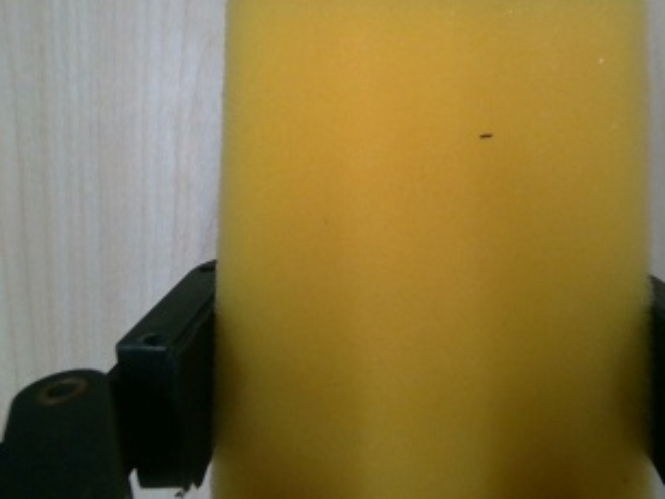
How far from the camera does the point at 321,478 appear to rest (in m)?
0.066

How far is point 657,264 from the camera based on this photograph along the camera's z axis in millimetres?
125

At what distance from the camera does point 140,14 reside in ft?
0.450

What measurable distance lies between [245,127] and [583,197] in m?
0.048

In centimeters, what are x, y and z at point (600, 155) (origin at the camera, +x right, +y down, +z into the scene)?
(3.6, -1.3, 6.1)

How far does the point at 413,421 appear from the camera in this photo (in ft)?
0.209

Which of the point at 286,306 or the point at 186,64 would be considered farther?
the point at 186,64

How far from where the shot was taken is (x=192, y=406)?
7.0 cm

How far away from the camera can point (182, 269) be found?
13.4 cm

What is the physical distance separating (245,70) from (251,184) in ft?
0.056

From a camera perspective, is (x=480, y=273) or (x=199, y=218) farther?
(x=199, y=218)

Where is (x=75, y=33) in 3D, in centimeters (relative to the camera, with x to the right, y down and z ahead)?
(-7.2, -6.1, 13.8)

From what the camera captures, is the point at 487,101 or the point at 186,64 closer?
the point at 487,101

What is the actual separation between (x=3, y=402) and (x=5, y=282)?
0.032m

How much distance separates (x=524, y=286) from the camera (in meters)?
0.061

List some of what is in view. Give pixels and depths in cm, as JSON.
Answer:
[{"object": "table", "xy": [92, 151], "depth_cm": 13.7}, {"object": "sponge", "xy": [434, 249], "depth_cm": 6.2}]

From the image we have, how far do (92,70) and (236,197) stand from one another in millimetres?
95

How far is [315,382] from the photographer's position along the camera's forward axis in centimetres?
6.6
